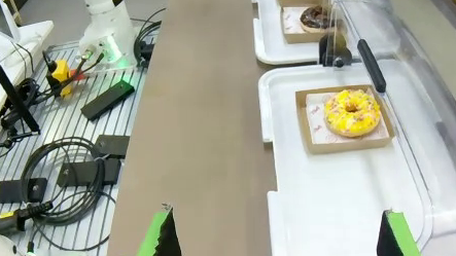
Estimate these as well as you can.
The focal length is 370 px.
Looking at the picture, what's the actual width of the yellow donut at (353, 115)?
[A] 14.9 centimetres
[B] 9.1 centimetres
[B] 9.1 centimetres
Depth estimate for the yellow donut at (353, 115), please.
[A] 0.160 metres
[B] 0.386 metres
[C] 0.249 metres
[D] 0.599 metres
[D] 0.599 metres
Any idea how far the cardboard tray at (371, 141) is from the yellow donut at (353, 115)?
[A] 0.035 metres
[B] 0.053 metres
[B] 0.053 metres
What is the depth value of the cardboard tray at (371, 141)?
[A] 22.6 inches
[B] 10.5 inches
[A] 22.6 inches
